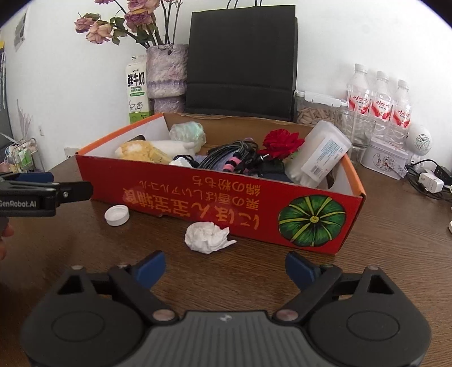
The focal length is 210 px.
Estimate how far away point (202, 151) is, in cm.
39.1
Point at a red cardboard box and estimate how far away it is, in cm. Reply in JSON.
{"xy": [226, 198], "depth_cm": 18.2}
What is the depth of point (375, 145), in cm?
34.4
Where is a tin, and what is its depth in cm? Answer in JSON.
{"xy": [387, 156], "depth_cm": 33.6}
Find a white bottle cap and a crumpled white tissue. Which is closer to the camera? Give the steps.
White bottle cap: at (116, 215), depth ≈ 21.6 cm
Crumpled white tissue: at (208, 236), depth ≈ 18.4 cm
Comparison: 18.4 < 21.6
Closer to the camera: crumpled white tissue
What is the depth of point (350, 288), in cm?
7.7
